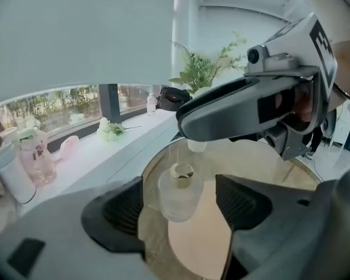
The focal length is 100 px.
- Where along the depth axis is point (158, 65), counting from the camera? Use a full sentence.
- Point (158, 65) has a depth from the camera of 875 mm.
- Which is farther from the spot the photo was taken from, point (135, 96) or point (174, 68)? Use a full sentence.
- Between point (174, 68) and point (135, 96), the one that lies farther from the camera is point (174, 68).
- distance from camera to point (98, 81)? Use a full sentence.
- The distance from the camera to point (98, 81) is 443 mm.
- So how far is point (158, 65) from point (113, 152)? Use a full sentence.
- The Euclidean distance from point (158, 65) to point (113, 152) measures 946 mm.
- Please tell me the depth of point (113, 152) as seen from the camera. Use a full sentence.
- The camera sees point (113, 152) at a depth of 433 mm.
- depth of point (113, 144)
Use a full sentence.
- Looking through the camera, point (113, 144) is about 490 mm away.
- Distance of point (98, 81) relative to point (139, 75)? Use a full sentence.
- The direct distance between point (139, 75) and point (98, 81) works out to 363 mm.
